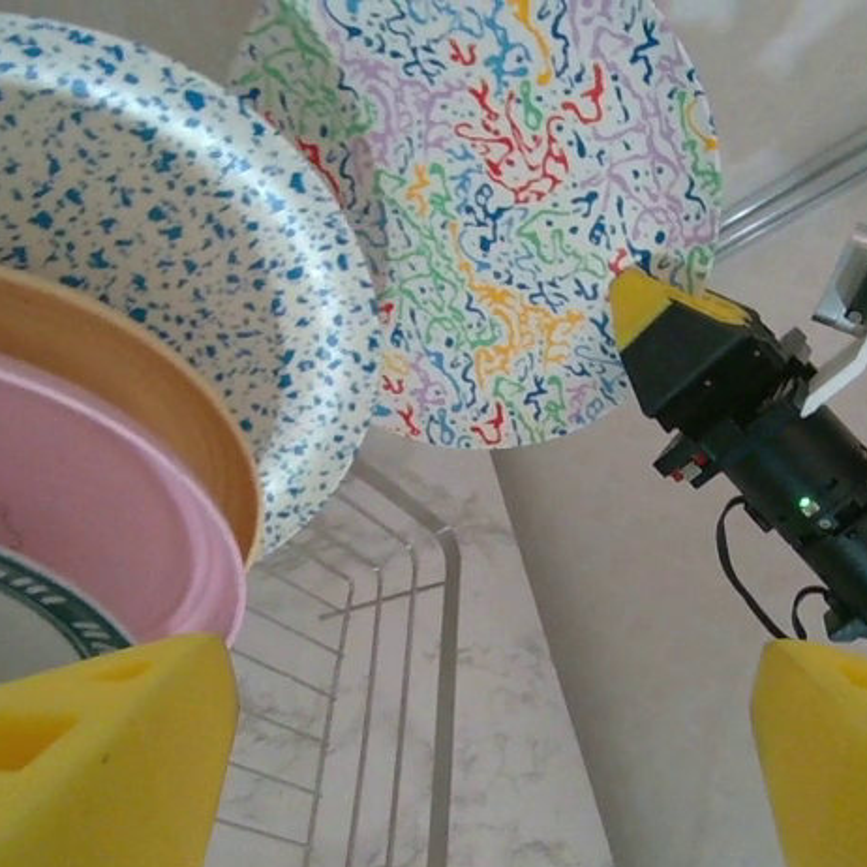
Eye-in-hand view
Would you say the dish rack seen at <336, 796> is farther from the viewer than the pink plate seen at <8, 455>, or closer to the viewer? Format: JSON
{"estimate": "farther"}

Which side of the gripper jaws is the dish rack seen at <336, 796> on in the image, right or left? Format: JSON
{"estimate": "left"}

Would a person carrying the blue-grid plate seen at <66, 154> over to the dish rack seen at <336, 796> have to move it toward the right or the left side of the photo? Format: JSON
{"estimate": "right"}

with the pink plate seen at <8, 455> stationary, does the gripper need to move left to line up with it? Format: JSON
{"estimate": true}

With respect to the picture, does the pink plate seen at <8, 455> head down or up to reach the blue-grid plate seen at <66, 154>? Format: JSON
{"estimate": "up"}

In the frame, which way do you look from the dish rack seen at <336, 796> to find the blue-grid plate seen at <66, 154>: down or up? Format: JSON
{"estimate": "up"}

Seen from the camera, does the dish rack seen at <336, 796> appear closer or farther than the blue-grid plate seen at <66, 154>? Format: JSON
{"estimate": "farther"}

